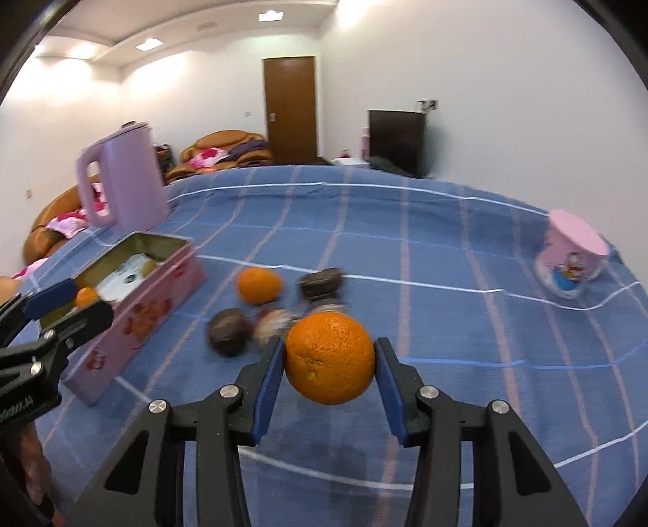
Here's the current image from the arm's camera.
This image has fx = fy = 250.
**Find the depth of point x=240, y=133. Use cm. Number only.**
323.9

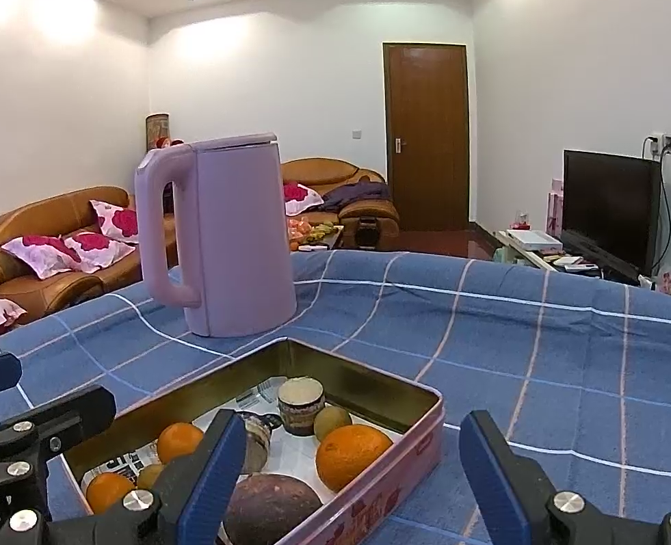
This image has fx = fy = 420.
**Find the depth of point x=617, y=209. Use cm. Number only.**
144.5

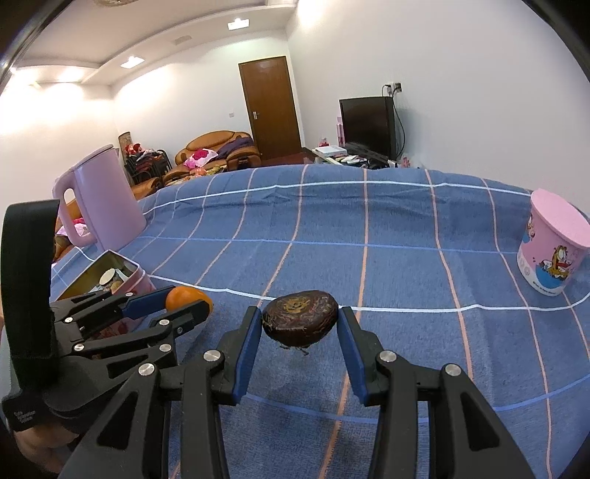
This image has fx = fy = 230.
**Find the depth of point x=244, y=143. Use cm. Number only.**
315.1

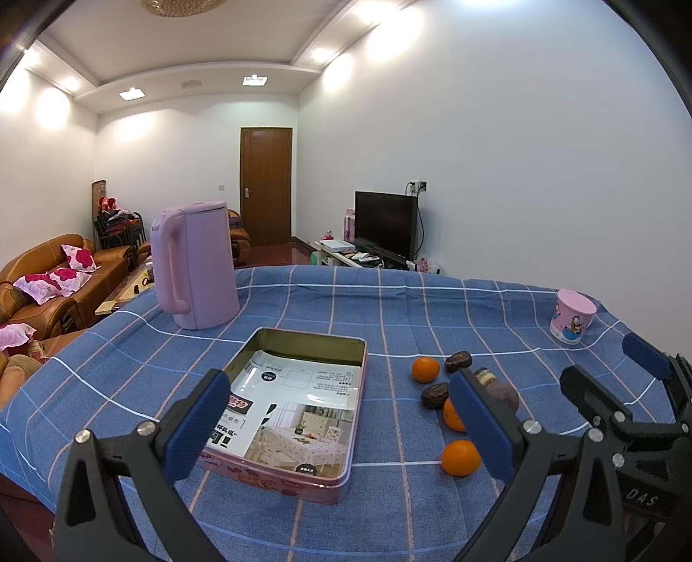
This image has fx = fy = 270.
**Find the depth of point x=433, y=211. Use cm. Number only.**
163.2

